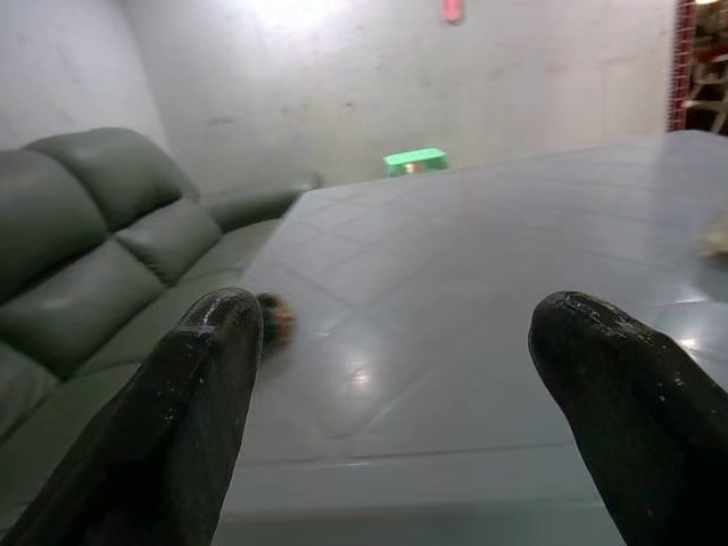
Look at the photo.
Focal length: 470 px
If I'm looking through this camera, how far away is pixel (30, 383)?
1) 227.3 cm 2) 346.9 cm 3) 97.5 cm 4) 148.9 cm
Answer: 3)
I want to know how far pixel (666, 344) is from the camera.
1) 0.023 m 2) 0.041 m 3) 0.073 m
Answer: 3)
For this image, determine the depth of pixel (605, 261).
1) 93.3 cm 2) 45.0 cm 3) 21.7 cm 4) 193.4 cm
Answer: 2)
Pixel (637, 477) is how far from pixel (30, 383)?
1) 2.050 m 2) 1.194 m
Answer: 2)
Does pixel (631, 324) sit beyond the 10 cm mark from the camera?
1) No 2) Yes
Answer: 1)
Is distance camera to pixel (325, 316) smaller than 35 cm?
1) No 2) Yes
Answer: 1)
